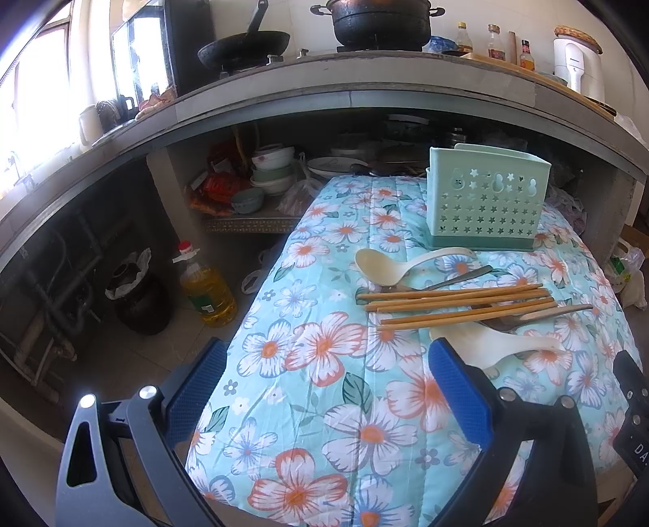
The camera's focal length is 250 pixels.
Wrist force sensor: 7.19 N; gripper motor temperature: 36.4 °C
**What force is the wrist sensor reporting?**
7.19 N

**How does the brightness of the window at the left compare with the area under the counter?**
The window is very bright and washed out, while the area under the counter is dark and shadowy.

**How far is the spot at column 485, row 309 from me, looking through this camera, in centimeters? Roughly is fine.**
21 centimeters

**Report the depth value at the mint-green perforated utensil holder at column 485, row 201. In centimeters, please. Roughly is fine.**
26 centimeters

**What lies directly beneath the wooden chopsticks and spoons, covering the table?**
A floral tablecloth

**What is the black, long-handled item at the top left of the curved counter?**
A frying pan

